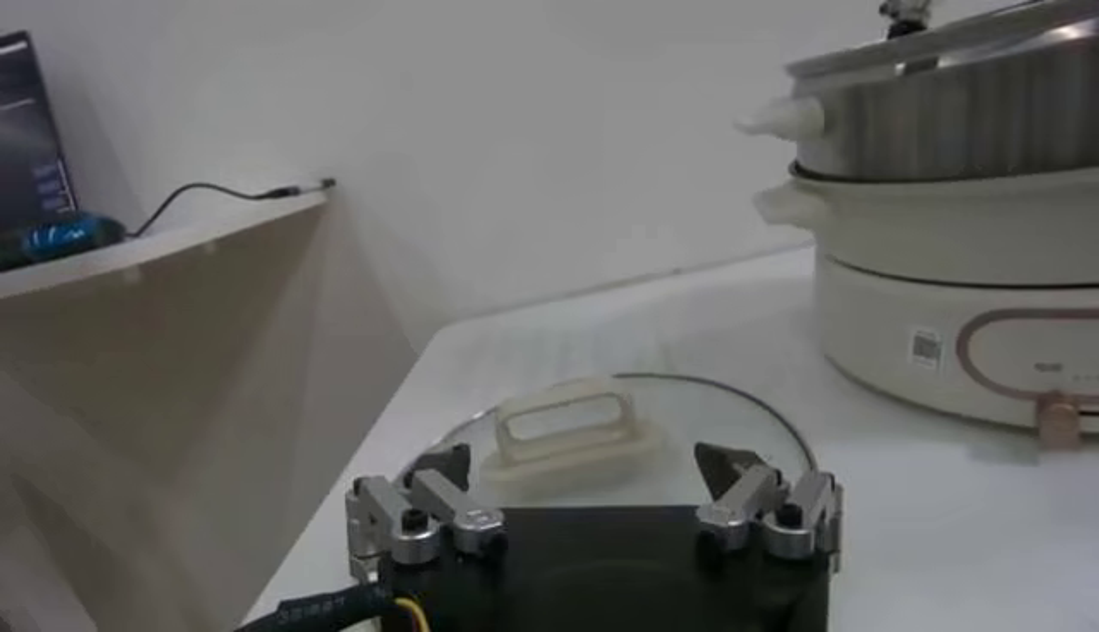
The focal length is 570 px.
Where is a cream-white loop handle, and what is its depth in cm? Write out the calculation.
Position in the image: (589, 388)
Edges: (495, 433), (632, 404)
Apparent size = √((632 - 495)² + (433 - 404)²) = 140 px
Actual size ≈ 8.9 cm
Depth = focal length · actual size / apparent size = 570 · 8.9 / 140 = 36.2 cm
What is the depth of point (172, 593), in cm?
95.8
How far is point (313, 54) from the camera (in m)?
0.67
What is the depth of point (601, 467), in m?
0.37
